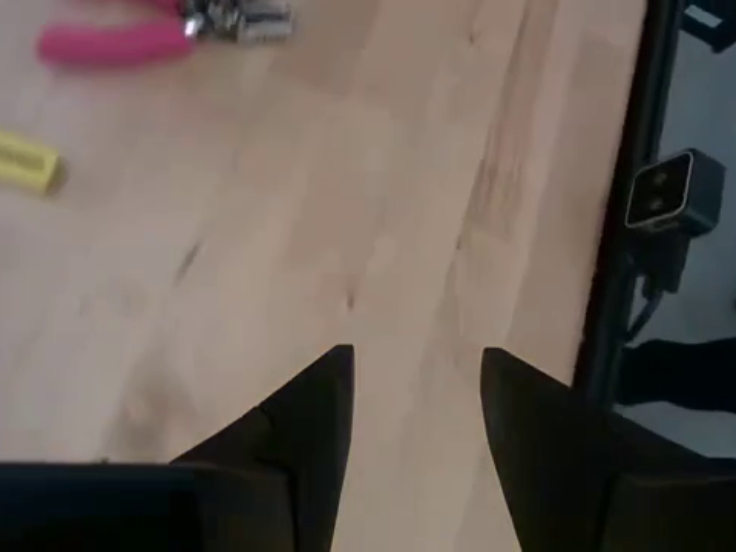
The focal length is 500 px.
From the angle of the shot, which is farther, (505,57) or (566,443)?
(505,57)

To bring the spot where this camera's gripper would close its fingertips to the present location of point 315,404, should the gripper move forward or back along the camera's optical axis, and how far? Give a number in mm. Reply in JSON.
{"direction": "back", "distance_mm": 33}

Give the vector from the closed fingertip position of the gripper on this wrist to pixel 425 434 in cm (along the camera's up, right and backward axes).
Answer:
(-6.8, 2.1, -16.5)

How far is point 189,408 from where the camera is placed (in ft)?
0.81

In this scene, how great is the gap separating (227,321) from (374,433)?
0.325 ft

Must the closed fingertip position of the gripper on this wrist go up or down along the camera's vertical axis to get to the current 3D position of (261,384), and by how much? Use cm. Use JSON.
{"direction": "down", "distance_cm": 3.6}

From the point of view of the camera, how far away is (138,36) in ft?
0.88

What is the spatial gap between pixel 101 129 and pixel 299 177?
108 millimetres

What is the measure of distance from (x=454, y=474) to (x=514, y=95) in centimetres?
24.8

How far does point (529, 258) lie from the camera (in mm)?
315

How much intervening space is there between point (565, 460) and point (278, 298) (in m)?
0.22

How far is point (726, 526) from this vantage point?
0.04 m

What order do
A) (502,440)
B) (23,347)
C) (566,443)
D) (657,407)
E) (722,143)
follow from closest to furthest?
(566,443)
(502,440)
(23,347)
(657,407)
(722,143)

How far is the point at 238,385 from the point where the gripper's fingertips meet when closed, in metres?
0.17

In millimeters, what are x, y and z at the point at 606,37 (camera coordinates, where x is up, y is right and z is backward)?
(180, 180, -372)

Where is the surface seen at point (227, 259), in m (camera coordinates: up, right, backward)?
(0.009, -0.076, -0.269)

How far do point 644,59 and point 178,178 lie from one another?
1.147ft

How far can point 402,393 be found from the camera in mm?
276

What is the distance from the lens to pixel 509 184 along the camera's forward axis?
1.058ft

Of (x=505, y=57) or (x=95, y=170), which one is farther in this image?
(x=505, y=57)

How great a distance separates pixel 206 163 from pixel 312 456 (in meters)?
0.24

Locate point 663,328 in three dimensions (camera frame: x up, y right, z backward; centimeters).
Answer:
(-14.3, 79.7, -132.7)

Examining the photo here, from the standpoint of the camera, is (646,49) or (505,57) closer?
(505,57)

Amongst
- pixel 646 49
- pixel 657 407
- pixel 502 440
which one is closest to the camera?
pixel 502 440

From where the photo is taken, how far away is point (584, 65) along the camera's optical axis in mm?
361

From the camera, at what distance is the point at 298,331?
26.9 cm

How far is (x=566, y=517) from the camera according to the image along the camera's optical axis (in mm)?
68
